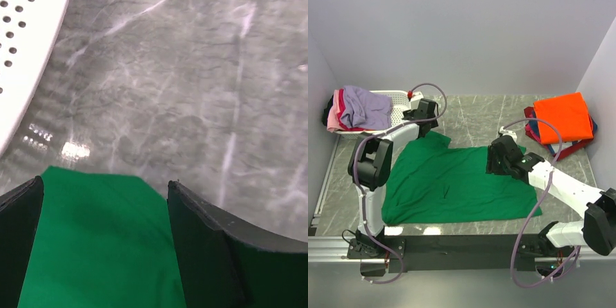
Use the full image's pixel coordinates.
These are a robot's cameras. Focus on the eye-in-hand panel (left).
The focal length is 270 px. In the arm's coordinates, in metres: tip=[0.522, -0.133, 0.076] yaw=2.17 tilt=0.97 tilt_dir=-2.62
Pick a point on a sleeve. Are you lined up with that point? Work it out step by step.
Sleeve: pixel (102, 248)
Going straight down, the gripper lands at: (99, 182)
Gap right in the image ≈ 0.003 m
Gap up in the image ≈ -0.051 m
Image right, in the arm's axes = (cos(yaw), sin(yaw)) = (cos(2.17), sin(2.17)) = (-0.564, 0.826)
Image up, in the arm's axes = (-sin(yaw), cos(yaw)) = (-0.826, -0.564)
Move = gap right * image right + gap up * image up = 0.003 * (-0.564, 0.826) + (-0.051) * (-0.826, -0.564) = (0.040, 0.031) m
New position = tip + move = (0.522, -0.133) + (0.040, 0.031) = (0.562, -0.102) m
Length of the move = sqrt(0.040^2 + 0.031^2) = 0.051 m
Lined up (within 0.02 m)? 0.051 >= 0.02, so no
